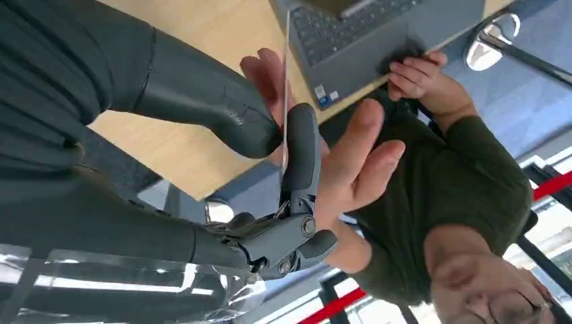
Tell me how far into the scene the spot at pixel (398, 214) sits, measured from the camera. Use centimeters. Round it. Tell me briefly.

70 cm, roughly.

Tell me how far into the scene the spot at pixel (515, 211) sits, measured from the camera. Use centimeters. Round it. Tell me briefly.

60 cm, roughly.

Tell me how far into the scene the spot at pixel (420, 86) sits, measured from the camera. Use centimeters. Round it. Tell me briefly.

61 cm, roughly.

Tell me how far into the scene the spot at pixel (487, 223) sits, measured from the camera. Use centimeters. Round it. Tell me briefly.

60 cm, roughly.

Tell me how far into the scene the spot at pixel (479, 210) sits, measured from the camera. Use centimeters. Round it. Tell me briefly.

61 cm, roughly.

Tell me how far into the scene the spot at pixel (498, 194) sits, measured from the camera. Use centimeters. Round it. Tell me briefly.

61 cm, roughly.

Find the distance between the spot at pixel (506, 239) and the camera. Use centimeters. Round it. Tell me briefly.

59 cm or so.

